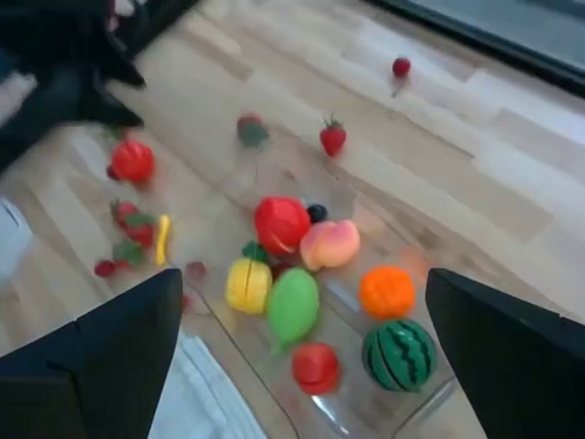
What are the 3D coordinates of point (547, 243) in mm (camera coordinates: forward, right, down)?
(395, 249, 23)

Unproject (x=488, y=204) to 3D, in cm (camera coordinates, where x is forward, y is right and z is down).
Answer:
(42.3, 20.5, -1.6)

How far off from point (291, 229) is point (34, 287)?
354 millimetres

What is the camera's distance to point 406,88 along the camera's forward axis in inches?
19.88

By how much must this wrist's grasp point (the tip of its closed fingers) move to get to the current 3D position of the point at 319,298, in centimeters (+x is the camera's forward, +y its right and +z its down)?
(30.8, 2.2, 6.4)

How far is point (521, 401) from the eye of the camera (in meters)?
0.076

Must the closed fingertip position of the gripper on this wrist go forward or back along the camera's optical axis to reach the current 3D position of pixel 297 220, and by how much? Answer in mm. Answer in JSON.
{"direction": "forward", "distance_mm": 300}

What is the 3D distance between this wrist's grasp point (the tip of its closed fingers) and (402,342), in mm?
248

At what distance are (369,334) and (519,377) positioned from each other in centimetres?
29.1

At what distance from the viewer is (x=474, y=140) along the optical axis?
0.456 meters

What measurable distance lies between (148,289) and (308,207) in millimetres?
363

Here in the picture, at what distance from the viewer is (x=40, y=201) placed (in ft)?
1.827

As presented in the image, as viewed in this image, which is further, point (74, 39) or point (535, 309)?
point (74, 39)

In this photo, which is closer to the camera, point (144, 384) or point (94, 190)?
point (144, 384)

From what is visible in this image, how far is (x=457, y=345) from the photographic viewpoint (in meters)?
0.095

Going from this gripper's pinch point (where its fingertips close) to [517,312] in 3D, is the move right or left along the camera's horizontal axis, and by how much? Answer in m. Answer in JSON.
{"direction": "right", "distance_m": 0.038}

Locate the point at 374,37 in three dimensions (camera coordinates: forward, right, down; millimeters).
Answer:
(550, 113, -252)

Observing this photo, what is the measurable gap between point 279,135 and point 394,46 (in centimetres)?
19.8

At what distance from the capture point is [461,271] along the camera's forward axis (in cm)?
40.1

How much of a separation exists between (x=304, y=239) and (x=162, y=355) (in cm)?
32.2

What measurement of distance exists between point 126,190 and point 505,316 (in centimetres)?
52.9

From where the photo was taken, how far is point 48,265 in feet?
1.668

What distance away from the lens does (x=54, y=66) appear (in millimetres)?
294

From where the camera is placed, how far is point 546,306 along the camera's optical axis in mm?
372

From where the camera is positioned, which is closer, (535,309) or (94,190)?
(535,309)

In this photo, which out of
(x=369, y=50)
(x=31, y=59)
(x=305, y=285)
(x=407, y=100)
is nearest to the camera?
(x=31, y=59)

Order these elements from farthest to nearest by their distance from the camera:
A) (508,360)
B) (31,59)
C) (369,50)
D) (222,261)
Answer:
(369,50) > (222,261) > (31,59) > (508,360)
